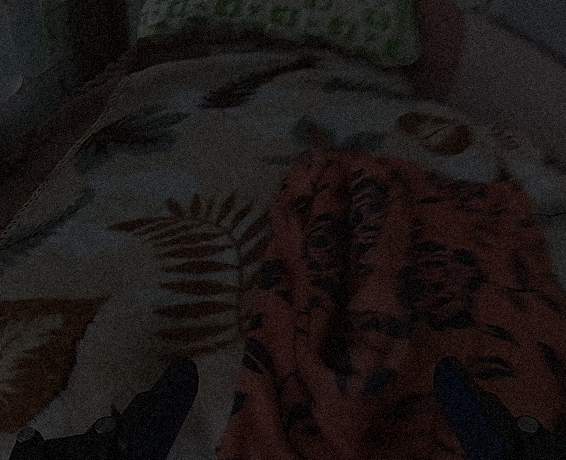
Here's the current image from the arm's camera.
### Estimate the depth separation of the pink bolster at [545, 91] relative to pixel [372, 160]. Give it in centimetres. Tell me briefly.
The pink bolster at [545, 91] sits 20.8 cm further back.

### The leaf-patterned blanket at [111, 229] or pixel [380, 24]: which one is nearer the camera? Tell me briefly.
The leaf-patterned blanket at [111, 229], by the look of it.

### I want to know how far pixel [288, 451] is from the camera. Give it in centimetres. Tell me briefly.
11.7 cm or so.

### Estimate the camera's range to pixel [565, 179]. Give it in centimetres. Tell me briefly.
About 41.2 cm.

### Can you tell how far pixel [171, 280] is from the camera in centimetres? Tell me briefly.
Roughly 21.2 cm from the viewpoint.

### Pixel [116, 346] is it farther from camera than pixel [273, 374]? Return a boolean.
True

